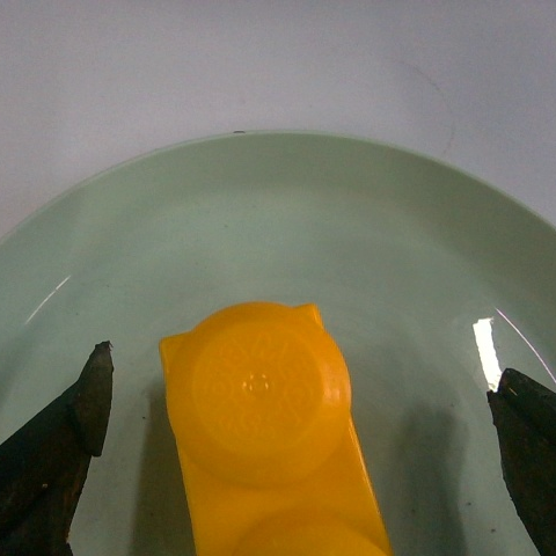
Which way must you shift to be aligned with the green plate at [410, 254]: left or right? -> right
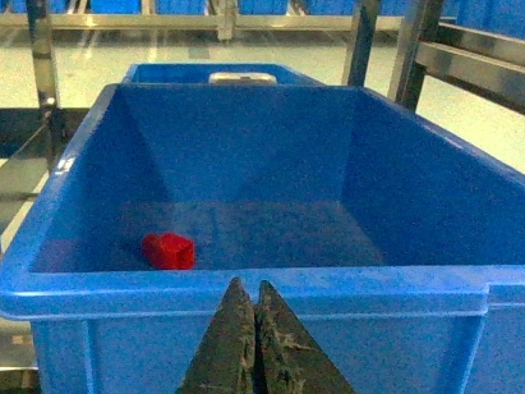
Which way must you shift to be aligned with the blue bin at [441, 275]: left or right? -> right
